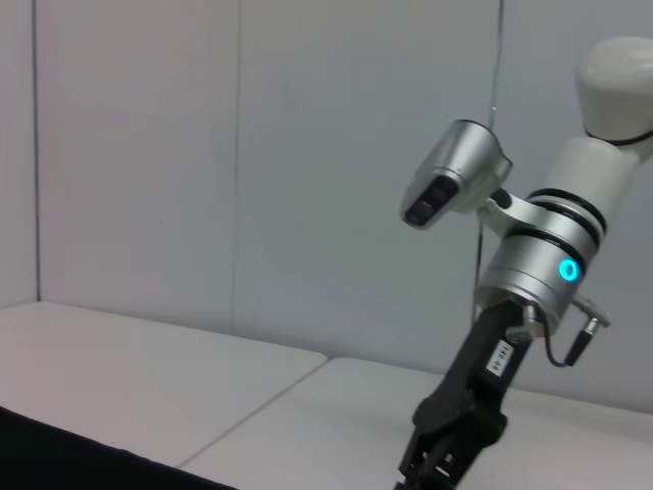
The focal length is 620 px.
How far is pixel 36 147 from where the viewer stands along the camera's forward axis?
3.497 ft

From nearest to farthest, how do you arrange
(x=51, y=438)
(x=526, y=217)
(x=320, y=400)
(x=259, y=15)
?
(x=526, y=217)
(x=51, y=438)
(x=320, y=400)
(x=259, y=15)

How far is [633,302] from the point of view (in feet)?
2.480

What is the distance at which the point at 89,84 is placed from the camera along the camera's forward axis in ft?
3.324

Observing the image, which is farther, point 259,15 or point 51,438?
point 259,15

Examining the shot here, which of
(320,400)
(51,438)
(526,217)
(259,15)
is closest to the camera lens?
(526,217)

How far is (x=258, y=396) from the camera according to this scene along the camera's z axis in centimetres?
73.5

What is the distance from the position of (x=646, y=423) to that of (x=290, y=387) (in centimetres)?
42.0

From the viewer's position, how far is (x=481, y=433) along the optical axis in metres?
0.411

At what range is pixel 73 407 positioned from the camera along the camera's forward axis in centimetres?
67.2

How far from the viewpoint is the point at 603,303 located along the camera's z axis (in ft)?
2.518

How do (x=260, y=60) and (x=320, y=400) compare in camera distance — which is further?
(x=260, y=60)

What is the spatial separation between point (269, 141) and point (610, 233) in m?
0.471

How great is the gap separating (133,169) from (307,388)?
476 mm

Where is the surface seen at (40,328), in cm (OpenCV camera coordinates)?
(-41.8, 11.9, 94.0)

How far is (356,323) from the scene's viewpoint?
2.944 feet

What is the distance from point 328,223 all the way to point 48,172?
20.23 inches

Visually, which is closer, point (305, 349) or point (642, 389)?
point (642, 389)

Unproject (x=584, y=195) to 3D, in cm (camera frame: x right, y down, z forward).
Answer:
(20.8, -4.2, 49.2)

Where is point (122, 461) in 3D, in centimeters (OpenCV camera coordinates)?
(-17.7, 19.2, 56.5)

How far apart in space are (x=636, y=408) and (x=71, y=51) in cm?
97.5

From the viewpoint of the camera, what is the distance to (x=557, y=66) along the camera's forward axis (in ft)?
2.455

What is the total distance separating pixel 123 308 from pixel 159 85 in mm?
373
